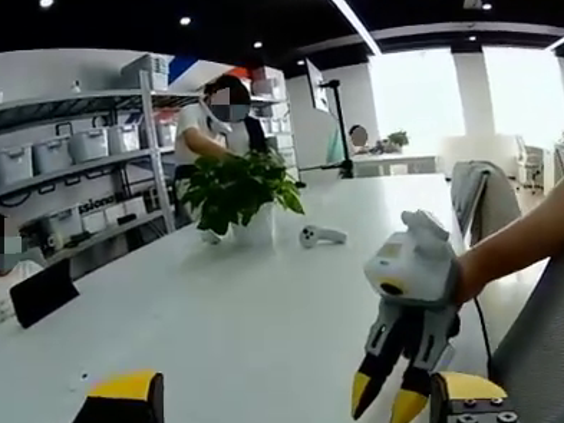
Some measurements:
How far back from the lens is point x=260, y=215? 91.2 centimetres.
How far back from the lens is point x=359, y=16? 410.9 centimetres.
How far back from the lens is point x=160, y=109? 315.5 centimetres.
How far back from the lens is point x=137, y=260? 103.0 centimetres.
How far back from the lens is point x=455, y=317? 23.4 centimetres.
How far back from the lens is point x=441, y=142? 489.1 centimetres.
